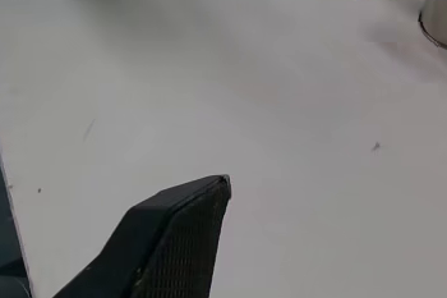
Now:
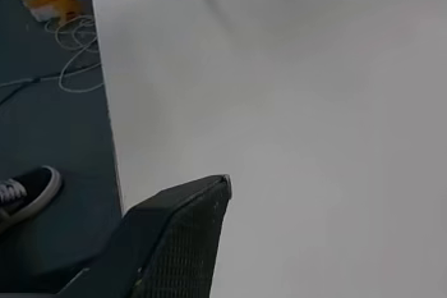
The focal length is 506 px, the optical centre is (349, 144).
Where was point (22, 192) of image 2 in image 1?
out of view
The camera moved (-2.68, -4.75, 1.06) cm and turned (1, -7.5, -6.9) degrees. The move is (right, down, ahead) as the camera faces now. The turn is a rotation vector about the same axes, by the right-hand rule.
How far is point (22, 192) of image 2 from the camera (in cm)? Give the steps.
In image 1: out of view, so can't triangulate
Depth: about 111.6 cm
